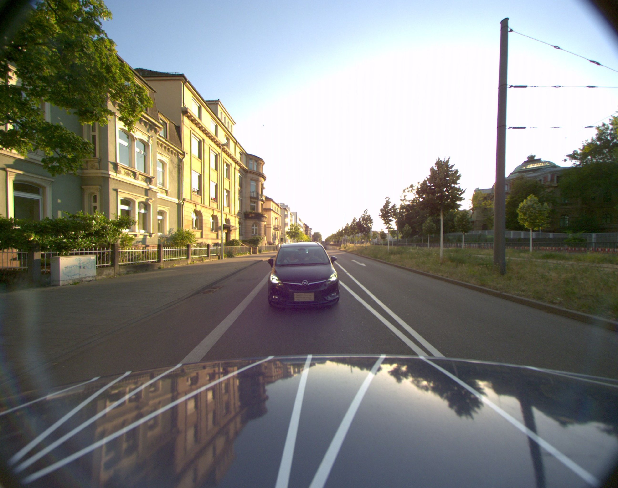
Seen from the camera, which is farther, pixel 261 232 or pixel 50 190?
pixel 261 232

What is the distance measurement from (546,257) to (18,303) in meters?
28.3

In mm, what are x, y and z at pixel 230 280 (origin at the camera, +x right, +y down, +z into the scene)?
(-3838, 1641, 10408)

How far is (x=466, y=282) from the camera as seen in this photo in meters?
7.35

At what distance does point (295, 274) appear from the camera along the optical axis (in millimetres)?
5322

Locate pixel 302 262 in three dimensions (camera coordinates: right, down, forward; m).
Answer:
(-0.28, 0.55, 7.67)

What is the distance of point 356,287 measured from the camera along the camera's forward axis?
7.97 metres

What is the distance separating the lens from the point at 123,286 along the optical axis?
8.17m

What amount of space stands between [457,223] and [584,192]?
37.7m

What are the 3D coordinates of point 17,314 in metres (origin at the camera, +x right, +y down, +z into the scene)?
(-6.69, 1.55, 4.95)

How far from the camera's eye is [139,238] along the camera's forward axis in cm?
1346

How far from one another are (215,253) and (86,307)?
527 inches

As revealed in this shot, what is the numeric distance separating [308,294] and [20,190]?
13332 millimetres

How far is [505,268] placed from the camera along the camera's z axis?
27.0 feet

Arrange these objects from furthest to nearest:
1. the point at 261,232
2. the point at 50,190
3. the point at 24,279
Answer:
the point at 261,232, the point at 50,190, the point at 24,279

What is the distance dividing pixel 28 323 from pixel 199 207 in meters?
19.4

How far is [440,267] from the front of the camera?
461 inches

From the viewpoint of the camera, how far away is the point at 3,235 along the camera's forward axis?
6.79 m

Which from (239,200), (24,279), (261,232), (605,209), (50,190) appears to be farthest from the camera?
(605,209)

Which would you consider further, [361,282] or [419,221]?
[419,221]

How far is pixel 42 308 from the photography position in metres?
5.44

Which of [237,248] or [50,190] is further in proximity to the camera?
[237,248]

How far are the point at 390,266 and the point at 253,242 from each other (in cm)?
2156
